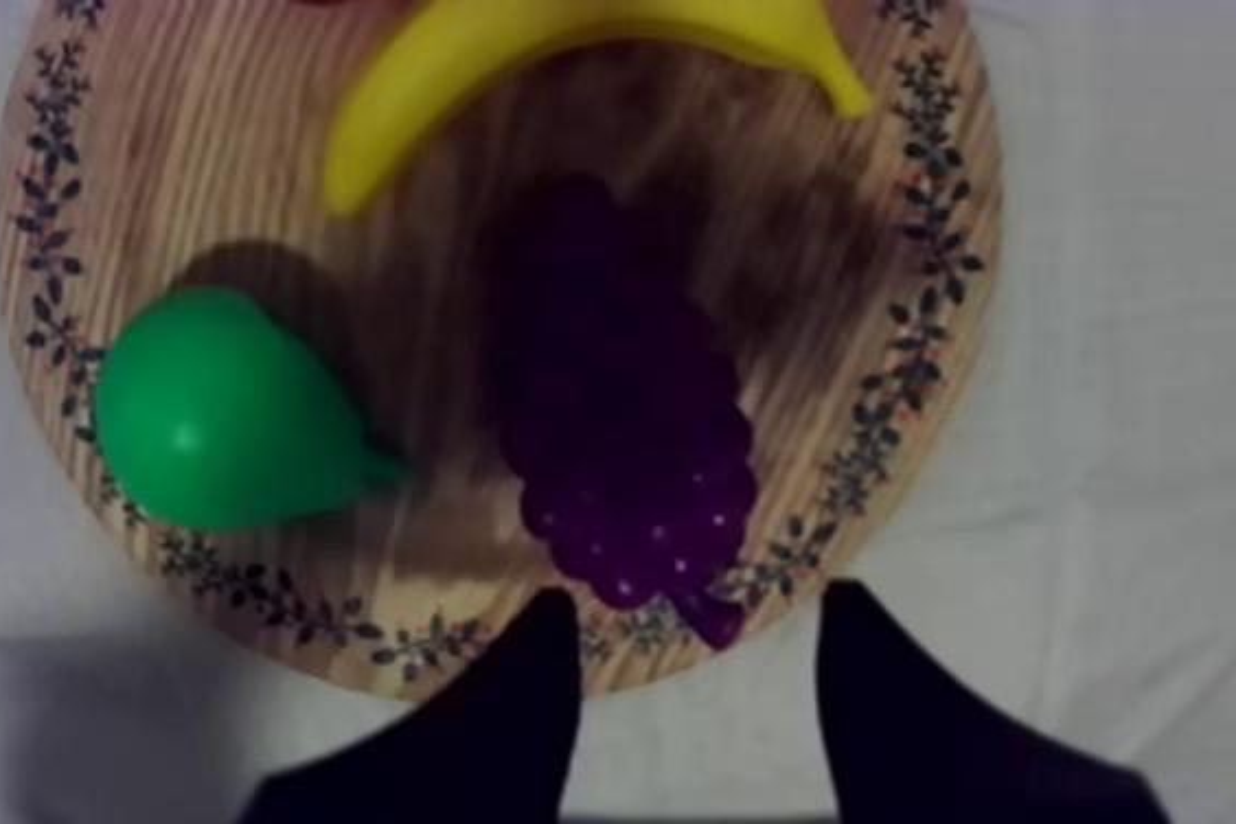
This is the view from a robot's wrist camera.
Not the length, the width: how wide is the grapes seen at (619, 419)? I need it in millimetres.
~61 millimetres
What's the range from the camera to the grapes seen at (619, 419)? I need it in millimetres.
~199 millimetres
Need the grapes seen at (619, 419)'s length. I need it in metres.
~0.112 metres
